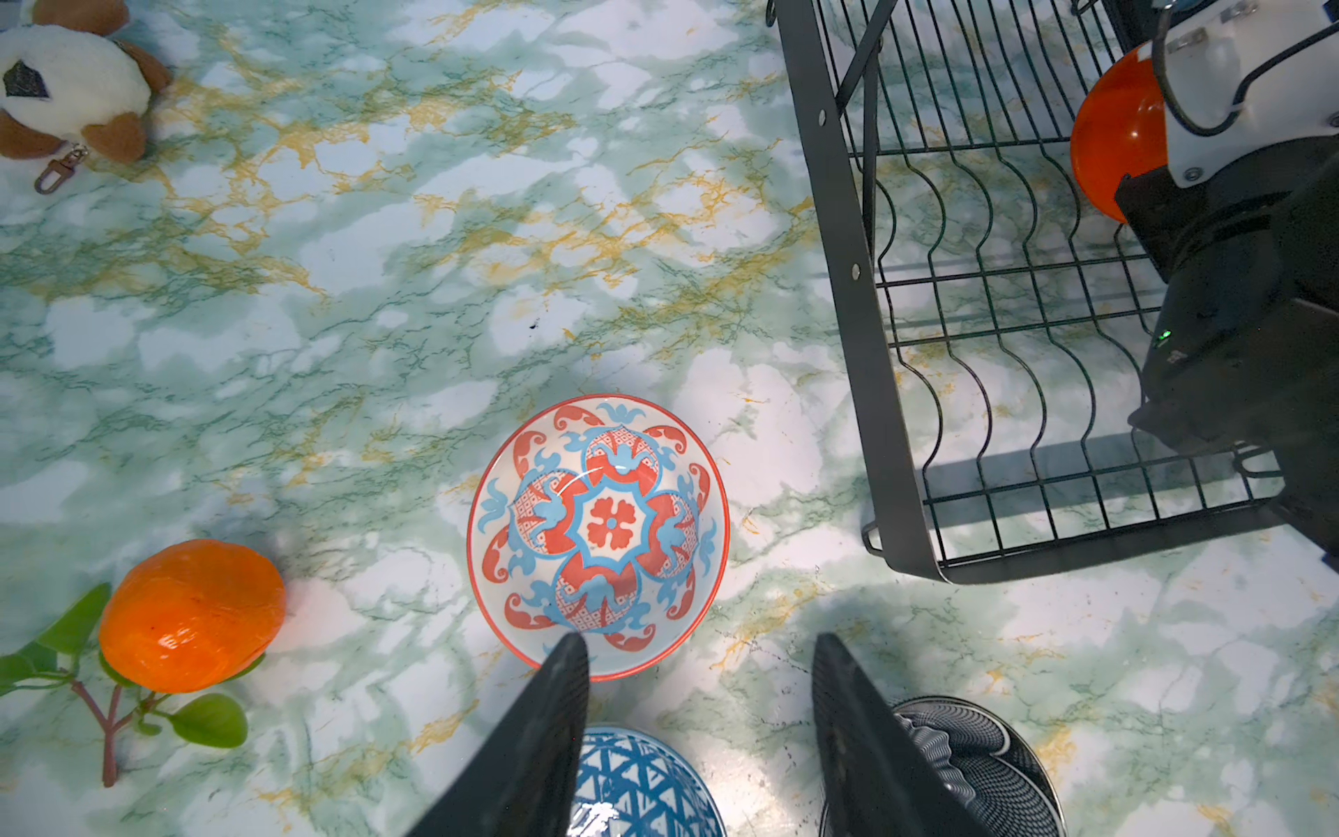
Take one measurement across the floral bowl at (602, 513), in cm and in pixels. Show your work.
Physical size ≈ 12.3 cm
Edges: (473, 507), (724, 564)
Apparent size = √((724 - 473)² + (564 - 507)²) = 257 px
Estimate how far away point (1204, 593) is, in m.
0.303
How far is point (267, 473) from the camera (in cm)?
26.8
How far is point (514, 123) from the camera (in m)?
0.326
